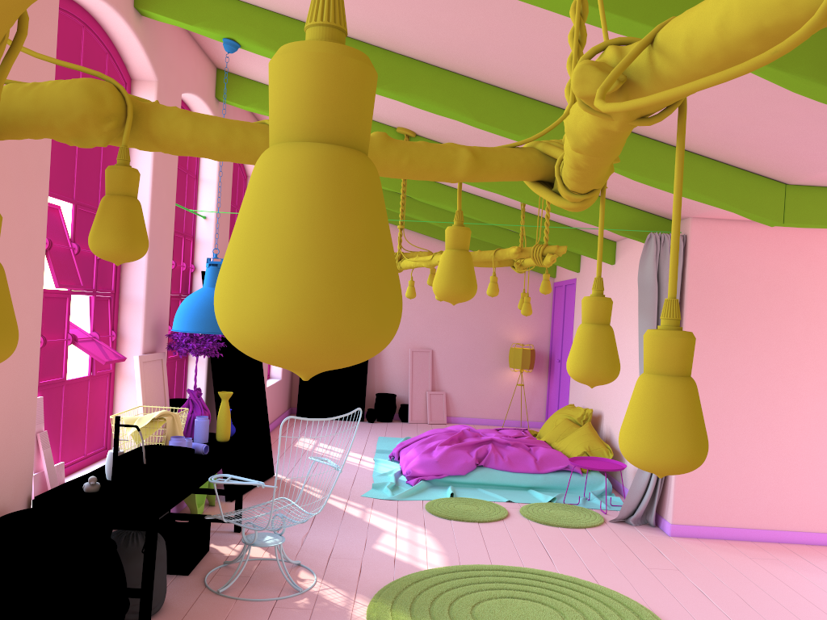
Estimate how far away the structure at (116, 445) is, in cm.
420.5
